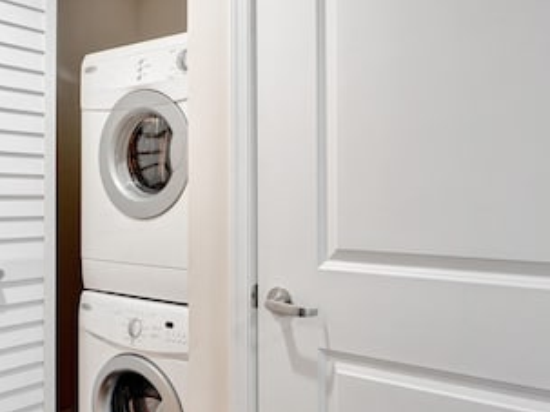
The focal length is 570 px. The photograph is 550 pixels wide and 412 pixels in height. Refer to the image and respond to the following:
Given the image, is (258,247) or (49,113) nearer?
(258,247)

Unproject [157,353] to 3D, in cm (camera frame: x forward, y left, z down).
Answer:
(170, 35, 43)

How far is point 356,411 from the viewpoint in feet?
3.99

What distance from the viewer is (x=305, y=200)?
1.25 meters

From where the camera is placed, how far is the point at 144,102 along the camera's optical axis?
68.3 inches

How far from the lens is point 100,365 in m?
1.86

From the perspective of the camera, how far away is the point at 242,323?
1.36 metres

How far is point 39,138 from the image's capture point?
184 centimetres

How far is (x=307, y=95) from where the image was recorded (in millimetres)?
1240

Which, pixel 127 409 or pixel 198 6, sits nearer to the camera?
pixel 198 6

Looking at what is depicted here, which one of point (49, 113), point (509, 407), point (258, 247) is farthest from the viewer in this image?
point (49, 113)

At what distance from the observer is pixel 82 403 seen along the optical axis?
192cm

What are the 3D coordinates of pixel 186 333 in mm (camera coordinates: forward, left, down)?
(1641, 257, 361)

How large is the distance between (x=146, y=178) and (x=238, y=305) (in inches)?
25.2

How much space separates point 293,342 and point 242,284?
0.59 feet

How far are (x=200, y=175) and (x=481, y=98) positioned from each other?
0.72 m

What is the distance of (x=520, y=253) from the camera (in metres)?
1.03

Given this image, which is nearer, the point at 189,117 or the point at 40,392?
the point at 189,117

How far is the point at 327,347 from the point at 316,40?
0.66 meters

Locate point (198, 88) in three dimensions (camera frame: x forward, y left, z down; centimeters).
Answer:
(147, 20, -31)

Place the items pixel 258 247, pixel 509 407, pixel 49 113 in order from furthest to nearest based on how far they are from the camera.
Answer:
1. pixel 49 113
2. pixel 258 247
3. pixel 509 407

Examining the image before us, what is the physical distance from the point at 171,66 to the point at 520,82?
1001mm

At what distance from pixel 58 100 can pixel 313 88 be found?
4.59 feet
